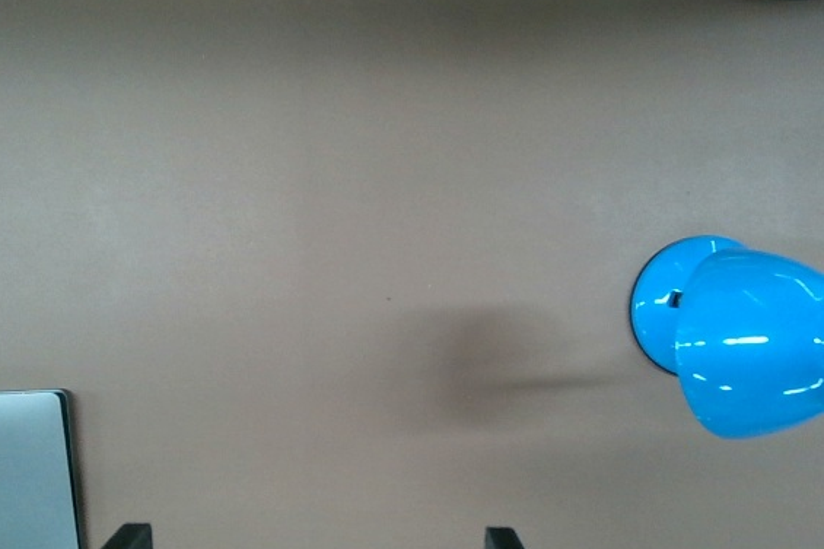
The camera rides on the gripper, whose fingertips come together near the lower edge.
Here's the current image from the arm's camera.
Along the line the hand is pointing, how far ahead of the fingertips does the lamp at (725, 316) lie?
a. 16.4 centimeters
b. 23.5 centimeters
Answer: a
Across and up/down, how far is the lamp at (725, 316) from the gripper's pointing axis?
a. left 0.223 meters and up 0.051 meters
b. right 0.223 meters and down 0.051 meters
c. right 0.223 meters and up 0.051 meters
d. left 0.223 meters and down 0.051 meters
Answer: c
